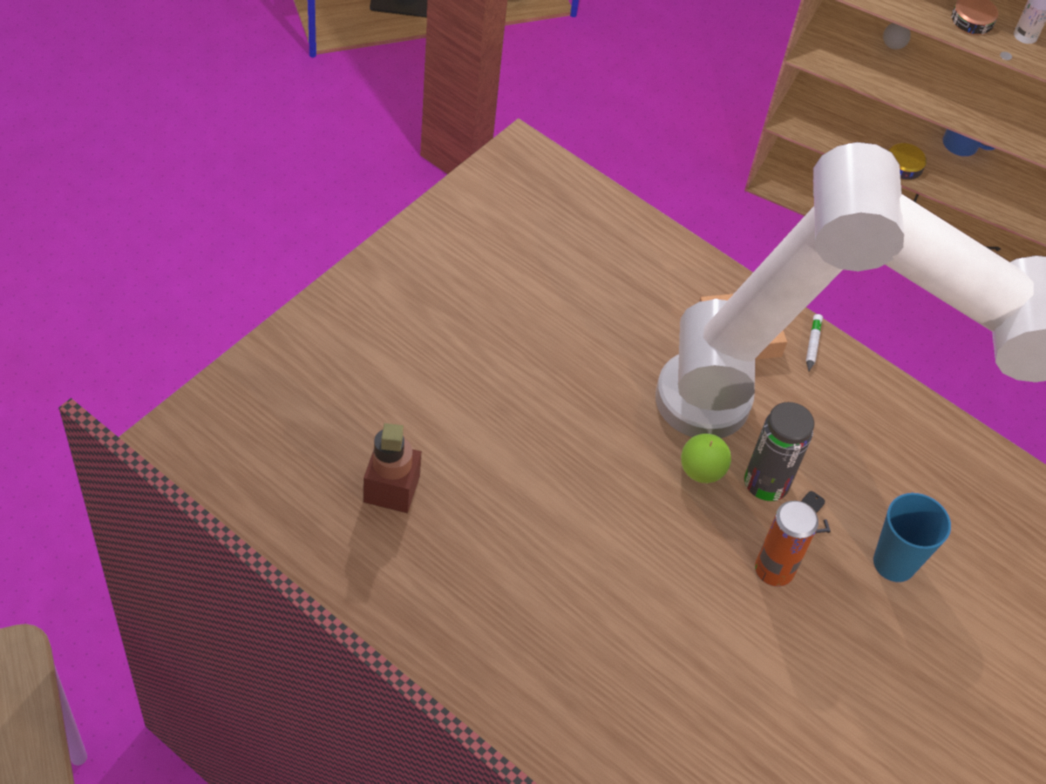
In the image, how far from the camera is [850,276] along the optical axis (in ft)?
11.34

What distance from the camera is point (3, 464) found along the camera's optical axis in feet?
9.79

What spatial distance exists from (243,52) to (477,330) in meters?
1.76

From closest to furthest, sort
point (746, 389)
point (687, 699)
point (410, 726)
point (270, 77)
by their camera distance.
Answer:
point (410, 726)
point (687, 699)
point (746, 389)
point (270, 77)

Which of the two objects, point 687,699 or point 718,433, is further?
point 718,433

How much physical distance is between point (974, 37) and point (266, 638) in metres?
1.92

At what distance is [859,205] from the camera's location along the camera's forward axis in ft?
5.77

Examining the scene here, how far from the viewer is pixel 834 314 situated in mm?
3388

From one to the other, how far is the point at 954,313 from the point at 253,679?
195.4 centimetres

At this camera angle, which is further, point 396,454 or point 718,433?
point 718,433

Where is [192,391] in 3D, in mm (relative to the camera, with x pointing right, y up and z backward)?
(-447, 1, -2098)

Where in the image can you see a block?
[391,436]

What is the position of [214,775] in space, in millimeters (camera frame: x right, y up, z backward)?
(-513, -640, -2587)

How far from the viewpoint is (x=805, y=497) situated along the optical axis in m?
2.08

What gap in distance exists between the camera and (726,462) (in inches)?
80.72

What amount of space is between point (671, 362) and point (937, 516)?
1.371 ft

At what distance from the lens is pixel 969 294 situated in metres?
1.81

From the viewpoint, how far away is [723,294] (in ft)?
7.32

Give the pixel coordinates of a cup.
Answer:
(916,529)
